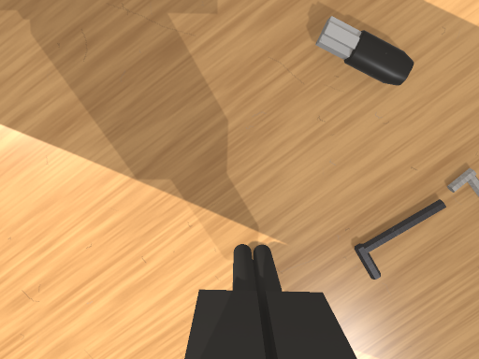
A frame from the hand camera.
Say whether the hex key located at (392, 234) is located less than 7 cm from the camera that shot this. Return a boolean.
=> false
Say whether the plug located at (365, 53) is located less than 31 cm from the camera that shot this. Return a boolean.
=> true
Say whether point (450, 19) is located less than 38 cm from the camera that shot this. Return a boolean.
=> true
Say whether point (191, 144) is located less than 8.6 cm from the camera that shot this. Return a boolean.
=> false
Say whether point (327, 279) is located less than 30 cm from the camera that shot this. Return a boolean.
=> true
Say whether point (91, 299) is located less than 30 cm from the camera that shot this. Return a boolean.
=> true
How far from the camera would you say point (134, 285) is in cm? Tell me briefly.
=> That's 17.7 cm.
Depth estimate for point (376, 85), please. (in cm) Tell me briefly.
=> It's about 16.6 cm away.
